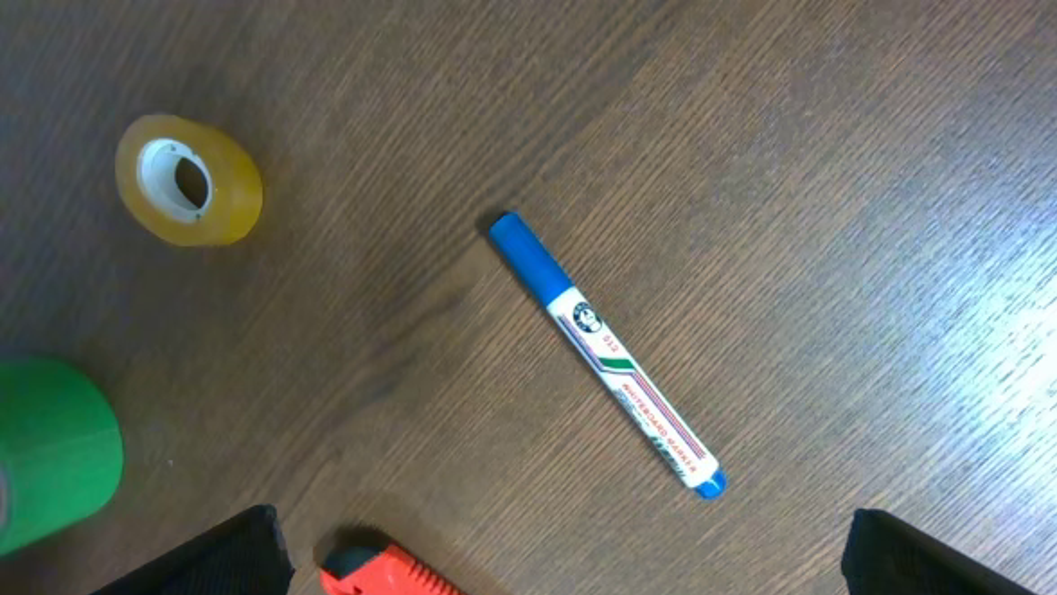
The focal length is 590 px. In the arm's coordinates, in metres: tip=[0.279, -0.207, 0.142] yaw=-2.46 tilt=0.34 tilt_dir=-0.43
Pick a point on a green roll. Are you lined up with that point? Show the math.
Green roll: at (62, 446)
Where the gripper would land: (625, 368)
Error right in the picture ≈ -0.254 m
Error up in the picture ≈ -0.045 m
Picture right, in the arm's axes = (cos(yaw), sin(yaw)) = (cos(-2.46), sin(-2.46)) = (-0.777, -0.630)
Picture up, in the arm's axes = (-sin(yaw), cos(yaw)) = (0.630, -0.777)
Move = error right × picture right + error up × picture up = -0.254 × (-0.777, -0.630) + (-0.045) × (0.630, -0.777) = (0.169, 0.195) m
New position = tip + move = (0.279, -0.207) + (0.169, 0.195) = (0.448, -0.012) m
Distance to move = √(0.169² + 0.195²) = 0.258 m
Lined up (within 0.02 m)? 0.258 ≥ 0.02, so no
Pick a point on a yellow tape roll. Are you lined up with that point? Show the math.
Yellow tape roll: at (189, 187)
Where the gripper would land: (625, 368)
Error right in the picture ≈ -0.200 m
Error up in the picture ≈ 0.073 m
Picture right, in the arm's axes = (cos(yaw), sin(yaw)) = (cos(-2.46), sin(-2.46)) = (-0.777, -0.630)
Picture up, in the arm's axes = (-sin(yaw), cos(yaw)) = (0.630, -0.777)
Move = error right × picture right + error up × picture up = -0.200 × (-0.777, -0.630) + 0.073 × (0.630, -0.777) = (0.201, 0.069) m
New position = tip + move = (0.279, -0.207) + (0.201, 0.069) = (0.480, -0.138) m
Distance to move = √(0.201² + 0.069²) = 0.213 m
Lined up (within 0.02 m)? 0.213 ≥ 0.02, so no
